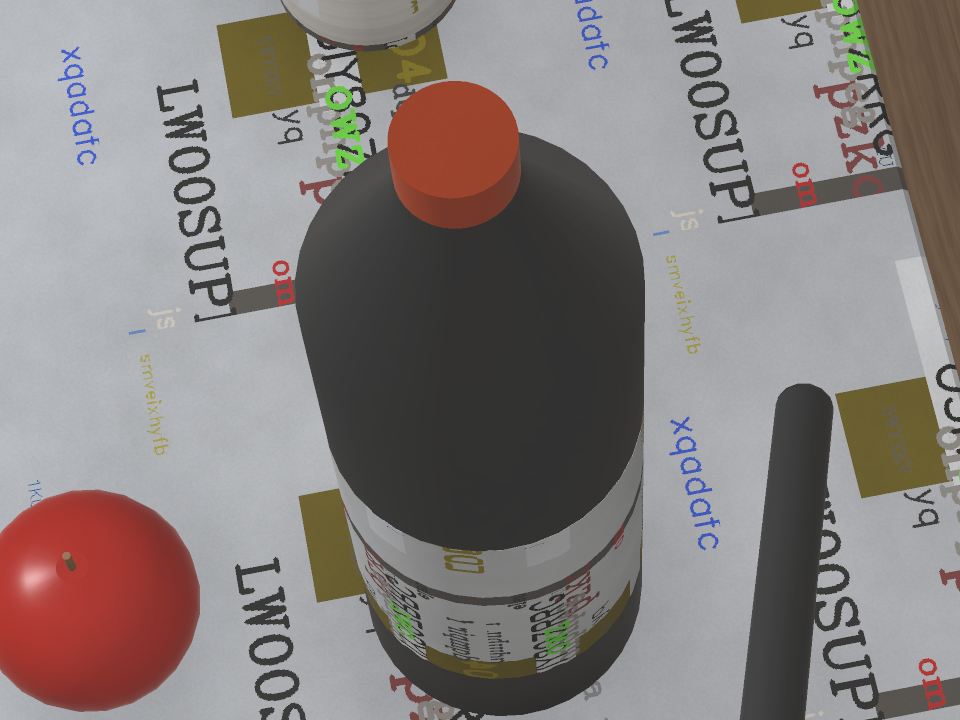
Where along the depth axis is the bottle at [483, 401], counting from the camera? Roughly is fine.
75 centimetres
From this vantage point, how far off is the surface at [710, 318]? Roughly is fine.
102 centimetres
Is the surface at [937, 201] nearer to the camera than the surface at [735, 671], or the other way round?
The surface at [735, 671]
